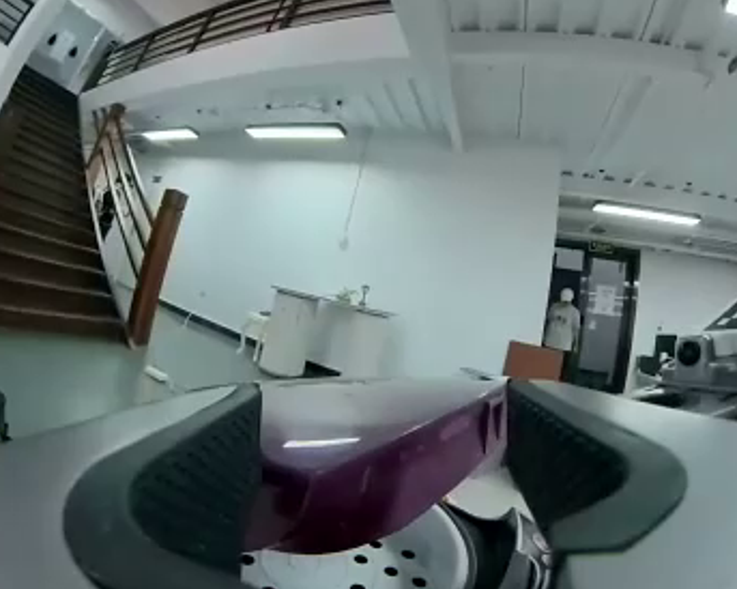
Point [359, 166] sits 3.23 meters from the camera.
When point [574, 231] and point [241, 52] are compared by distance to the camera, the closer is point [241, 52].
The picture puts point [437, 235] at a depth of 2.91 meters.
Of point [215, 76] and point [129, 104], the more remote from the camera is point [129, 104].
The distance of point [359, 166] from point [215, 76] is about 1.68 meters.
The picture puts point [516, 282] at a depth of 2.66 meters.
